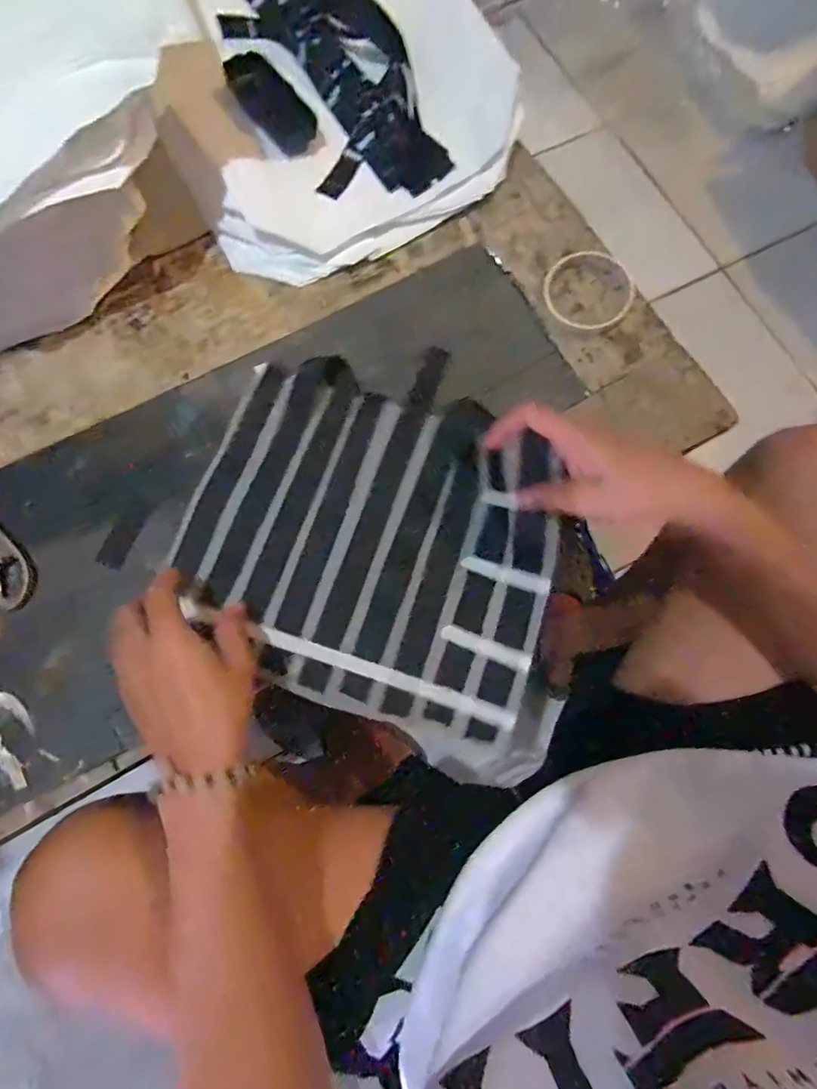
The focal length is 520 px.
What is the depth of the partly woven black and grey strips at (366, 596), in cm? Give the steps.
Opposite edges: (171, 547), (548, 695)
Physical size ≈ 35.3 cm
Apparent size = √((548 − 171)² + (695 − 547)²) = 405 px
Depth = focal length × physical size ÷ apparent size = 520 × 35.3 ÷ 405 = 45.3 cm
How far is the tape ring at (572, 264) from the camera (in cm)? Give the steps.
Opposite edges: (541, 291), (637, 291)
Physical size ≈ 9.6 cm
Apparent size = 637 − 541 = 96 px
Depth = focal length × physical size ÷ apparent size = 520 × 9.6 ÷ 96 = 52.0 cm
